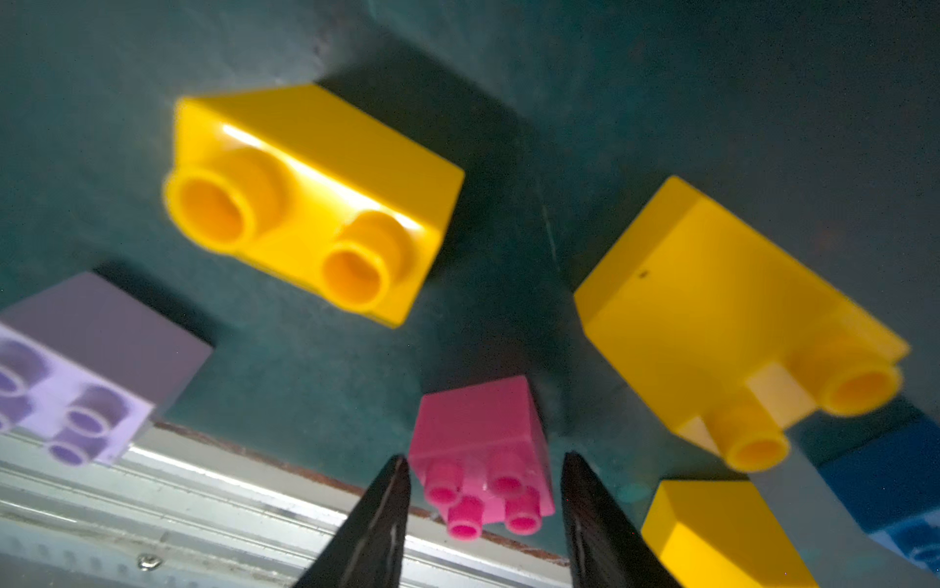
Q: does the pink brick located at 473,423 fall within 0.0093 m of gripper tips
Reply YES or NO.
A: NO
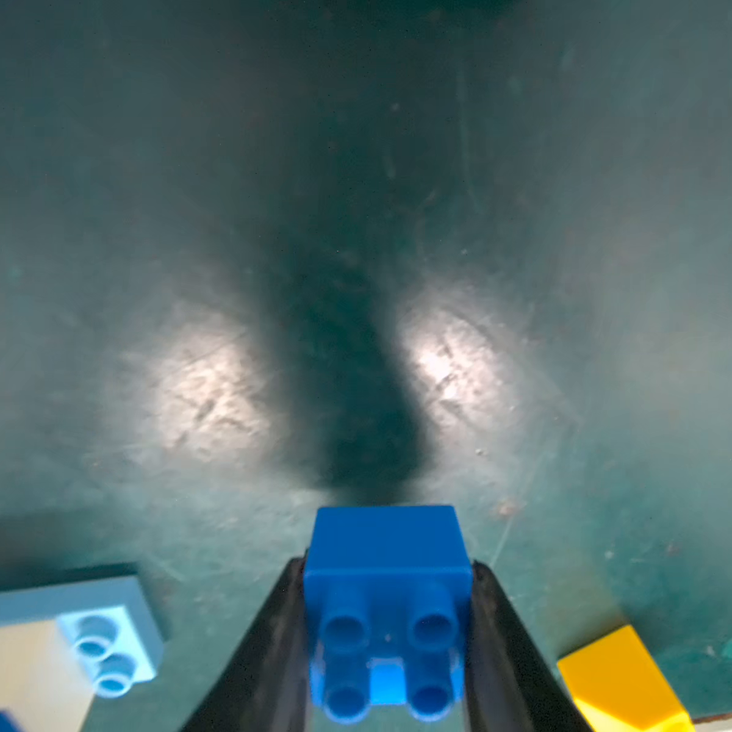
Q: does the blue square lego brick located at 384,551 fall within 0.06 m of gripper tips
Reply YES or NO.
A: YES
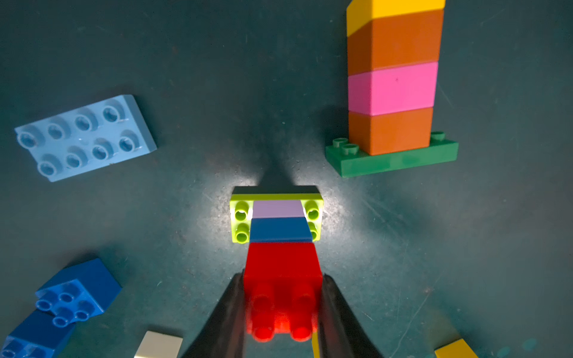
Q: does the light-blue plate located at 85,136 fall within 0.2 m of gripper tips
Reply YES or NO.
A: YES
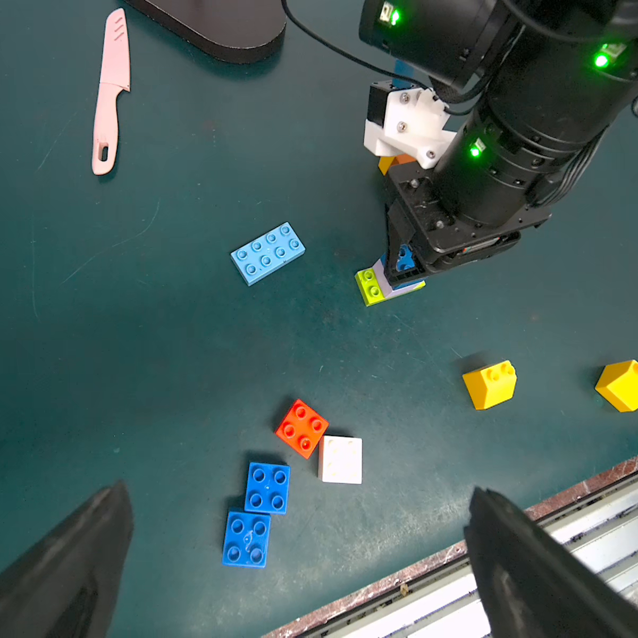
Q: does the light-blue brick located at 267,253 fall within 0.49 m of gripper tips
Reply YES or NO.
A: YES
